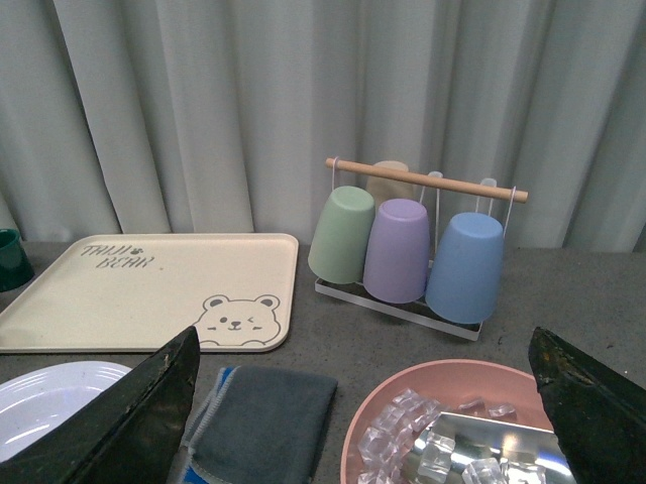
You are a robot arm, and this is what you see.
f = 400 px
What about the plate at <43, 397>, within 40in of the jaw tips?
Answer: yes
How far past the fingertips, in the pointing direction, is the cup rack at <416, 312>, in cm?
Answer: roughly 32.3cm
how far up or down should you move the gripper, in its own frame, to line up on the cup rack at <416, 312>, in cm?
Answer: down by 25.6cm
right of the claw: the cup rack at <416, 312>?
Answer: yes
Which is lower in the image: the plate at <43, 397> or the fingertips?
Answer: the plate at <43, 397>
